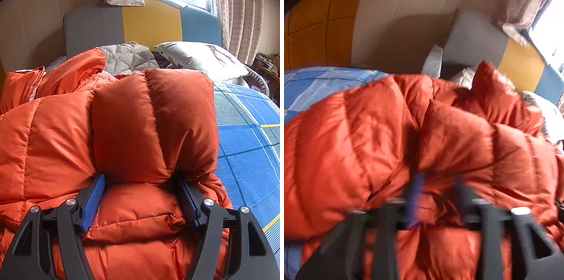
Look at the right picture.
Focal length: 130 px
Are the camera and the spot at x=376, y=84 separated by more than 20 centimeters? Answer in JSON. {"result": false}
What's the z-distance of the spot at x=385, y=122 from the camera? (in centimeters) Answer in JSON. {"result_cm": 12.9}
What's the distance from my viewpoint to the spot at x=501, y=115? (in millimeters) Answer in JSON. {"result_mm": 189}
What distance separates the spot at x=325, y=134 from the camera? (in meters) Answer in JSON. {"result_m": 0.096}
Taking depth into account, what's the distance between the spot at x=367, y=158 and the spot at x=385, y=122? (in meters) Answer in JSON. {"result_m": 0.042}
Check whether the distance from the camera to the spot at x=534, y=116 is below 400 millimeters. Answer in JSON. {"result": true}
